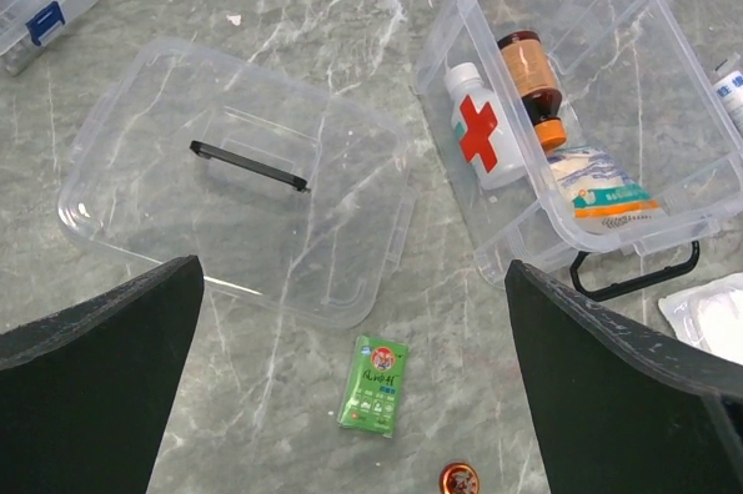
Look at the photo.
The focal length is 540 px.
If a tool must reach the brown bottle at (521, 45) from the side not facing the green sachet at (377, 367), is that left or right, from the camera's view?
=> Right
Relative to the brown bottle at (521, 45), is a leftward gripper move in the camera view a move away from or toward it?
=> Away from
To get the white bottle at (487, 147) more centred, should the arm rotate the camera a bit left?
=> No
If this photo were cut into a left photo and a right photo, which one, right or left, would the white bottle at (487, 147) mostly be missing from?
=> Left
